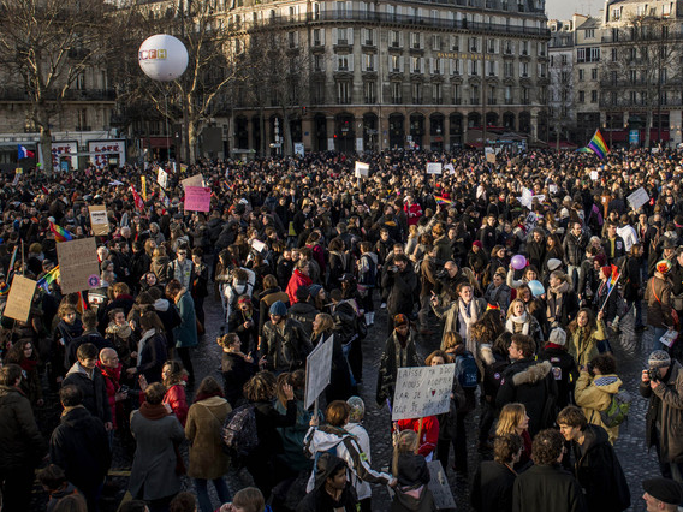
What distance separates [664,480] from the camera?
158 inches

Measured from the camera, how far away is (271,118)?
66.8 meters

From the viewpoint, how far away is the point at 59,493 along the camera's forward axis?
5187 millimetres

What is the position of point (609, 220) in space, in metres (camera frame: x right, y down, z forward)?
(4.81, -0.63, 13.38)

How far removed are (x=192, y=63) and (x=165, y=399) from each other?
42985 millimetres

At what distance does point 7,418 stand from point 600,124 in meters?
77.4

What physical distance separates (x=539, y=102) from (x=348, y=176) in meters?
55.0

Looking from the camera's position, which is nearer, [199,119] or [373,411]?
[373,411]

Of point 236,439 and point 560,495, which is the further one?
point 236,439

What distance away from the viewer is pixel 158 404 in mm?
5991

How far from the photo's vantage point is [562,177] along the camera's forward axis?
908 inches

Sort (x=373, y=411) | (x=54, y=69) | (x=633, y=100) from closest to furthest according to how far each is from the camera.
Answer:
(x=373, y=411) < (x=54, y=69) < (x=633, y=100)

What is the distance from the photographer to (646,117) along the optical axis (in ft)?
239

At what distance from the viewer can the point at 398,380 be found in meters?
5.87

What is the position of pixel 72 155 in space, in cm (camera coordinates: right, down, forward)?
(-1512, -578, 4543)

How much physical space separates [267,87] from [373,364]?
5435 centimetres

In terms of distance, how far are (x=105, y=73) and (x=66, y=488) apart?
51.8 metres

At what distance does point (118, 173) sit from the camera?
32160 mm

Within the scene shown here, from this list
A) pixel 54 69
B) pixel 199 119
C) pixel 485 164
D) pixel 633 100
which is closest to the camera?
pixel 485 164

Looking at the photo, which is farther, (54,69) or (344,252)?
(54,69)

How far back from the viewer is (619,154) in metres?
38.3

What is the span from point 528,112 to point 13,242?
64886mm

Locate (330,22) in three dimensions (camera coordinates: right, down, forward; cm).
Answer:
(-92, -1911, 6218)
